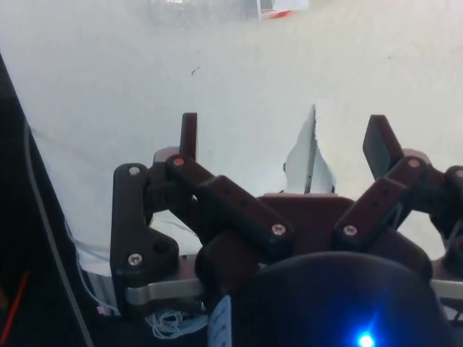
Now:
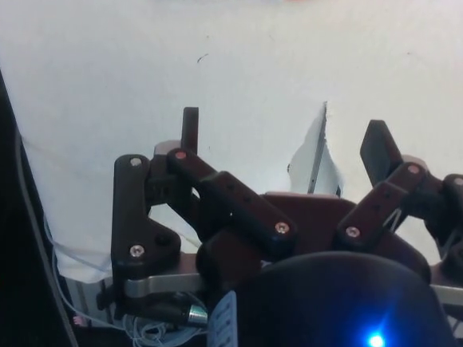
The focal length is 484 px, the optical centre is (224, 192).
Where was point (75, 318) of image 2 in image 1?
[98, 308]
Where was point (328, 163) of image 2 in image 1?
[321, 162]
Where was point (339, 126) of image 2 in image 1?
[329, 127]
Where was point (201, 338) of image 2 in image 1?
hidden
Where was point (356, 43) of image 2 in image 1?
[337, 51]
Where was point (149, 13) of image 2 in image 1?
[143, 34]
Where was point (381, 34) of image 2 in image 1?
[360, 42]
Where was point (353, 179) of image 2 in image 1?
[346, 176]
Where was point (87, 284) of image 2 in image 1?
[107, 277]
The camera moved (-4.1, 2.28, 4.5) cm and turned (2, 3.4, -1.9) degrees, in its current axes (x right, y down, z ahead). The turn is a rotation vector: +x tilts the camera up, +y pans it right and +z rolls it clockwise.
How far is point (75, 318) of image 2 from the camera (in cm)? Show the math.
Match in image 1: (98, 308)
Lens distortion: small
With the camera's turn undone = (98, 308) rotated by (-2, -3.4, 1.9) degrees = (61, 323)
Shift in x = 61 - 75 = -14 px
Pixels from centre = 61 - 224 = -163 px
Depth = (focal length * move right - pixels from centre * move ahead) / shift = (484 * (-4.1) - (-163) * 4.5) / (-14) = (-1984.4 - (-733.5)) / (-14) = -1250.9 / (-14) = 89.4 cm
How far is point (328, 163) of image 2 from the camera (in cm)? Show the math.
Match in image 1: (321, 162)
Lens distortion: small
With the camera's turn undone = (321, 162) rotated by (-2, -3.4, 1.9) degrees = (292, 182)
Shift in x = 292 - 328 = -36 px
Pixels from centre = 292 - 224 = 68 px
Depth = (focal length * move right - pixels from centre * move ahead) / shift = (484 * (-4.1) - 68 * 4.5) / (-36) = (-1984.4 - 306) / (-36) = -2290.4 / (-36) = 63.6 cm
